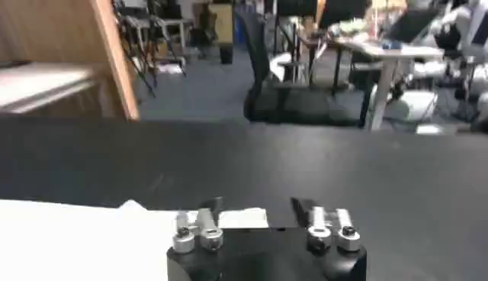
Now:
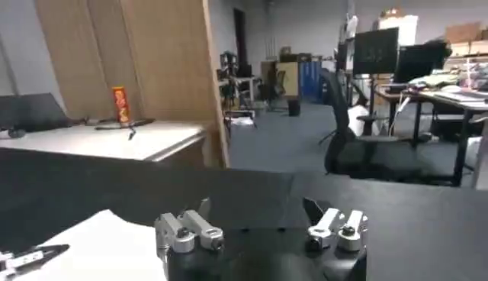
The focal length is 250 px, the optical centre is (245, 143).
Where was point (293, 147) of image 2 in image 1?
[222, 96]
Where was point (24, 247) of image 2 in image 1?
out of view
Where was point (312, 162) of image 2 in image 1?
[239, 111]
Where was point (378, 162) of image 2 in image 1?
[292, 107]
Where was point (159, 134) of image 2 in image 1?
[34, 78]
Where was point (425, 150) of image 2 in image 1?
[342, 97]
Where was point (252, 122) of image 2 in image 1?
[180, 70]
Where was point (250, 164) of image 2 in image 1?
[175, 115]
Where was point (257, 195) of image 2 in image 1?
[111, 146]
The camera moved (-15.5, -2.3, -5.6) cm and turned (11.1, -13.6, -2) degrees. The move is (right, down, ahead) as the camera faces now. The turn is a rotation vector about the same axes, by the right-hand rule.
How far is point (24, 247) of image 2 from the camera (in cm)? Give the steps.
Match in image 1: out of view, so can't triangulate
Estimated depth ≈ 40.8 cm
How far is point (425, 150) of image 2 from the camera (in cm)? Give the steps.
Match in image 1: (342, 97)
Lens distortion: small
Without the rotation = (342, 97) rotated by (-11.1, 13.6, 2) degrees = (417, 148)
Parallax in x = 417 - 425 = -8 px, too small to triangulate
Estimated depth ≈ 287.7 cm
